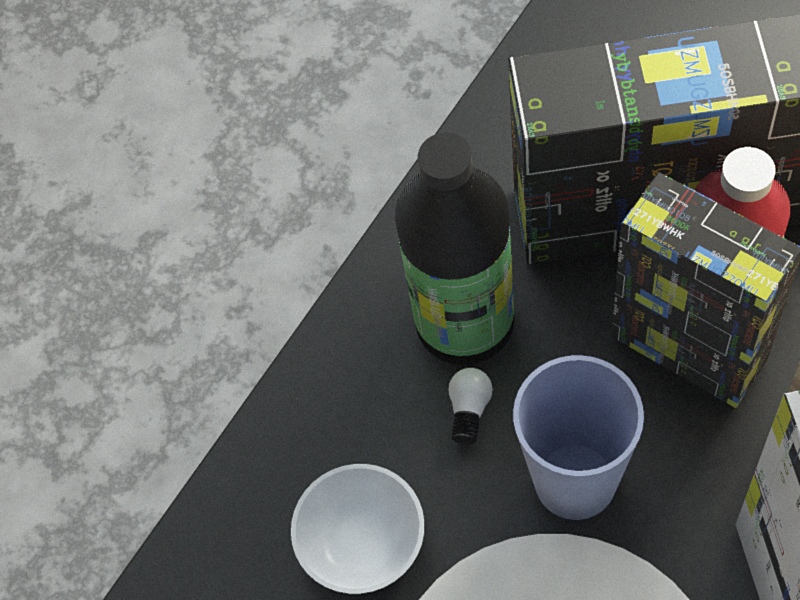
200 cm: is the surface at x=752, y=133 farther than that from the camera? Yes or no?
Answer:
no
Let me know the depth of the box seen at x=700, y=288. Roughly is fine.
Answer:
approx. 85 cm
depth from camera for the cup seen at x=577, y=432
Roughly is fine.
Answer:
approx. 93 cm
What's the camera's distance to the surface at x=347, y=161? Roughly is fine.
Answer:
approx. 206 cm
